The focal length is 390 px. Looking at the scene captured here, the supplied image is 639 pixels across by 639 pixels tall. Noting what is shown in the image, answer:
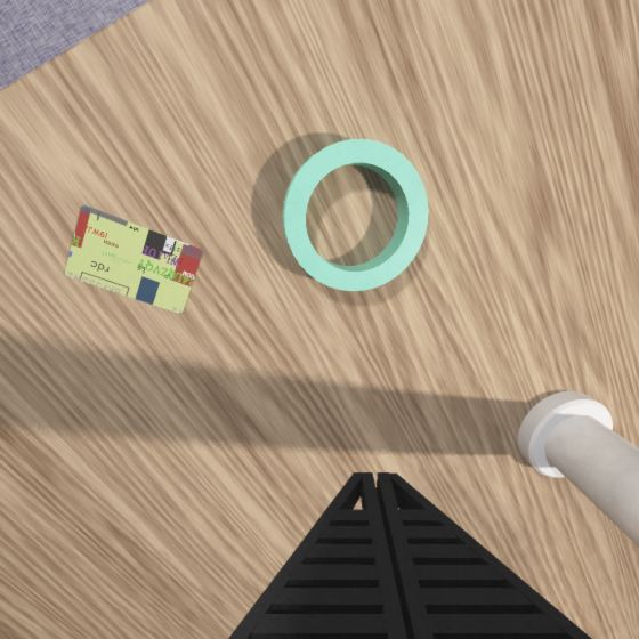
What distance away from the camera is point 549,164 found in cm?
31.3

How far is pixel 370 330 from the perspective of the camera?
33.4 cm

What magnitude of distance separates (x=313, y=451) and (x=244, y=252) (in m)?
0.193

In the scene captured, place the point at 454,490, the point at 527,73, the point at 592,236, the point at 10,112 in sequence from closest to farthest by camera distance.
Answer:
the point at 10,112
the point at 527,73
the point at 592,236
the point at 454,490

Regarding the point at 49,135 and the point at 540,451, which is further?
the point at 540,451

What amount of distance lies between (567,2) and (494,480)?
0.416 metres

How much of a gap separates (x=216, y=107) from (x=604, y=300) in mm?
369

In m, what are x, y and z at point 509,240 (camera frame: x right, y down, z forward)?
(0.160, -0.067, 0.327)

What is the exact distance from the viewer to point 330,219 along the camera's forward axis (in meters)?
0.300

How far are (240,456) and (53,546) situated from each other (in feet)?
0.617

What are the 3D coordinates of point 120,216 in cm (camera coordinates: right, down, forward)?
(-14.2, -7.4, 27.8)

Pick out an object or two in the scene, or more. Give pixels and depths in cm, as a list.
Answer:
- card [131,260]: 28.7 cm

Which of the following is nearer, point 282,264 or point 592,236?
point 282,264

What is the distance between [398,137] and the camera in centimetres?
28.9

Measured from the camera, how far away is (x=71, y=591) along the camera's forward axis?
373 mm

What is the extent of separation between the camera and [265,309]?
315 millimetres

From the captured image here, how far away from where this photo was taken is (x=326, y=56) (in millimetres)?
266

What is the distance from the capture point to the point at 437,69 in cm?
27.9
